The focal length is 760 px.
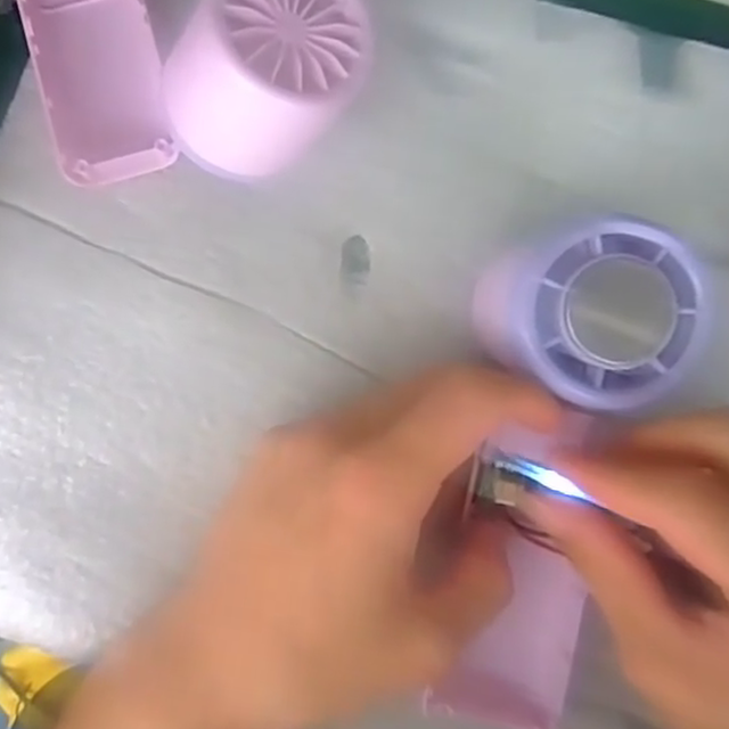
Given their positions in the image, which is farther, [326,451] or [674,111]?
[674,111]

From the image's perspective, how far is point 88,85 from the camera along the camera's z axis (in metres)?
0.26

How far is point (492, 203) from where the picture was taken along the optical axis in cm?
28.3

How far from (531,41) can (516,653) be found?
8.41 inches

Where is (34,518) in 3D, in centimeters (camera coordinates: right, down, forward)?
(-11.6, 5.4, 25.4)

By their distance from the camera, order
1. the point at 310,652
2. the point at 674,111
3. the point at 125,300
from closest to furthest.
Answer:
the point at 310,652 → the point at 125,300 → the point at 674,111

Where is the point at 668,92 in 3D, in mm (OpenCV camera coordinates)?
(107, -99, 290)

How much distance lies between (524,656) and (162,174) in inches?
8.08

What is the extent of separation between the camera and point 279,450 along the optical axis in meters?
0.23

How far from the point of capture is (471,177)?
28.3 cm

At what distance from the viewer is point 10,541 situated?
0.830 ft

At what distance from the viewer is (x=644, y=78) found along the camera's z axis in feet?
0.95

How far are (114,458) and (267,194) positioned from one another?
0.11 m

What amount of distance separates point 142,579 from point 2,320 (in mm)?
103

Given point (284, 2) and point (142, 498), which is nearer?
point (284, 2)

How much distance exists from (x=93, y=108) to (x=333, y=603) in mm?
187

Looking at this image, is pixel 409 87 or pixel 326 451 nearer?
pixel 326 451

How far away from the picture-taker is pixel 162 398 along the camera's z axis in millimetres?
260

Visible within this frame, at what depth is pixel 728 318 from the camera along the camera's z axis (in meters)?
0.29

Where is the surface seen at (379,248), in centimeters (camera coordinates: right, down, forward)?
(0.4, -4.3, 27.8)

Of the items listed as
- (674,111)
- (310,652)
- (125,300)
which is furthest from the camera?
(674,111)

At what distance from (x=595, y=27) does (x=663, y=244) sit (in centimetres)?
10.7

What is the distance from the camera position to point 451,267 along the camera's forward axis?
11.04 inches
